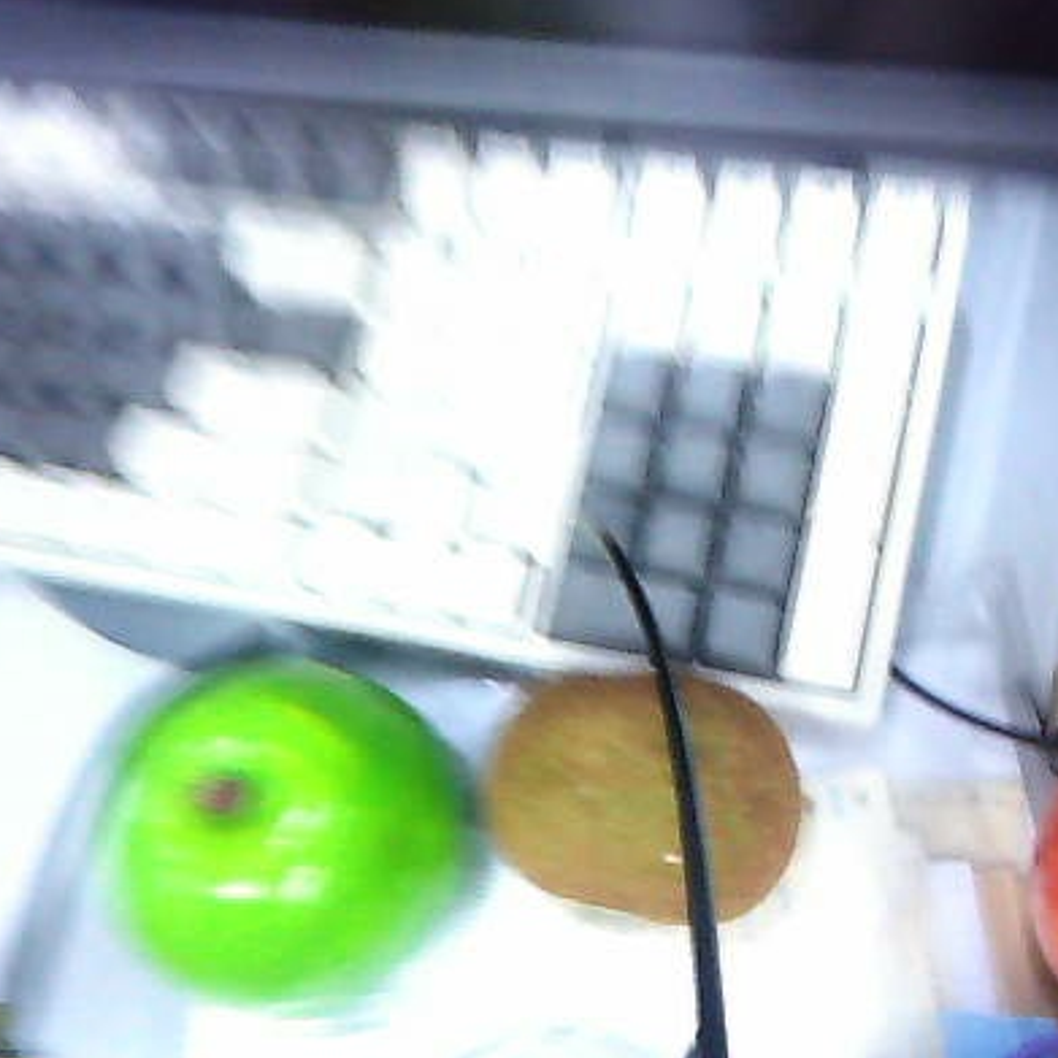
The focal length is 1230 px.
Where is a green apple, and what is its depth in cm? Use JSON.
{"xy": [282, 823], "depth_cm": 24.9}
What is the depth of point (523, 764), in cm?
26.2
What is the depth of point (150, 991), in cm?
31.1
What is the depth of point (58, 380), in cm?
32.8
